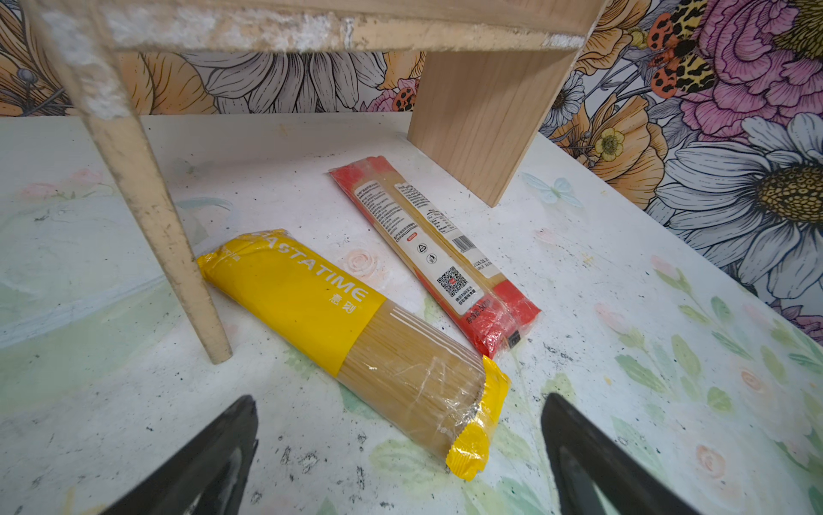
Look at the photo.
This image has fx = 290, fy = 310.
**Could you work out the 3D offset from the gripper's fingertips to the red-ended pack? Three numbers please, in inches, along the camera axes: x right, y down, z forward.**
(3.2, 0.0, 7.4)

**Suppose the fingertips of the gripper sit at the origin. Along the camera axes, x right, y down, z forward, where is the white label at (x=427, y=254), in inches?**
(1.1, -1.8, 8.6)

